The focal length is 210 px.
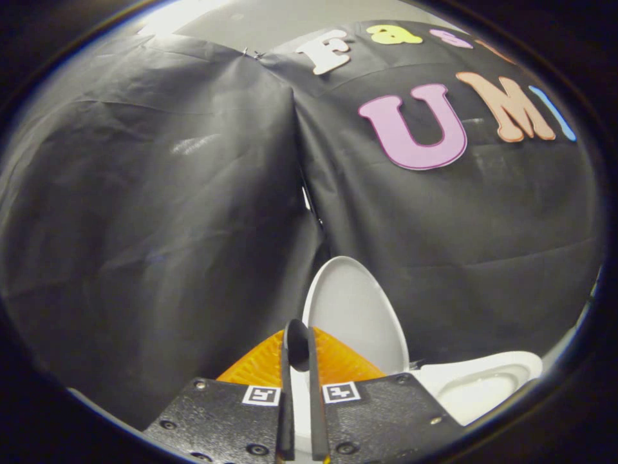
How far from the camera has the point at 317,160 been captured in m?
0.614

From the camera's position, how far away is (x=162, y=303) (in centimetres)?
23.2

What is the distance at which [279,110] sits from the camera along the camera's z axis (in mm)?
561

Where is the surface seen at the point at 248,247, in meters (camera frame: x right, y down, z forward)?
(-0.118, 0.033, 0.389)

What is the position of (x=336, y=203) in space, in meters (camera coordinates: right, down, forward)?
(0.079, -0.093, 0.593)

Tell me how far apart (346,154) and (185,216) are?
1.560 feet

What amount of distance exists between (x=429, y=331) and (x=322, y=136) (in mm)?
783

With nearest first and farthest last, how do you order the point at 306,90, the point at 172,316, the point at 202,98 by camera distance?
the point at 172,316, the point at 202,98, the point at 306,90

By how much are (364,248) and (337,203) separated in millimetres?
165

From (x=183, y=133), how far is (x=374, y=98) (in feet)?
1.763

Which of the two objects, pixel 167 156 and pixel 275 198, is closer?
pixel 167 156

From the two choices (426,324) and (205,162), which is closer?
(205,162)

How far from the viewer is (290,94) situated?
0.621 m

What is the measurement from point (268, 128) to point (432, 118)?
46.6 cm

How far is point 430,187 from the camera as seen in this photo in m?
0.451

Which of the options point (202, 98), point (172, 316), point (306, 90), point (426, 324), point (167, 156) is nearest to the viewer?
point (172, 316)

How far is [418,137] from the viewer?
44.3 cm

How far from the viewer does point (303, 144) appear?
2.077ft

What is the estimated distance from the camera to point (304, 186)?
63.8cm

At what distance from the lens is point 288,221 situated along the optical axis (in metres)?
0.503

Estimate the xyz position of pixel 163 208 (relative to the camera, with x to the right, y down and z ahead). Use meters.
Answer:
(-0.236, -0.046, 0.275)

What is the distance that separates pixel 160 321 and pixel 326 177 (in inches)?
22.81
